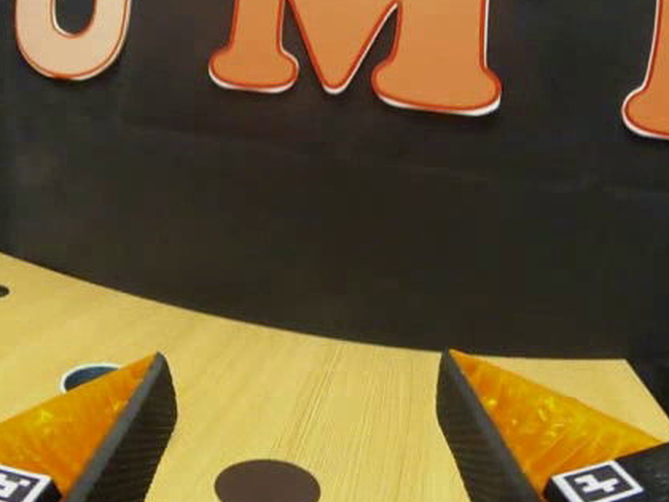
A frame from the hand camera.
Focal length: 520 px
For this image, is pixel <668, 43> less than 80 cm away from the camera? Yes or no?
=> Yes.
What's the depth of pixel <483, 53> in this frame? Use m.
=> It's 0.482 m away.
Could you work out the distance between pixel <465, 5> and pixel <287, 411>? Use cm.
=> Close to 51.7 cm.
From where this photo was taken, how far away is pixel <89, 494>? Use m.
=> It's about 0.081 m away.
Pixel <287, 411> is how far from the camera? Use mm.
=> About 510 mm from the camera.
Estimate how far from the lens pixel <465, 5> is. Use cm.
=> Roughly 46.3 cm.
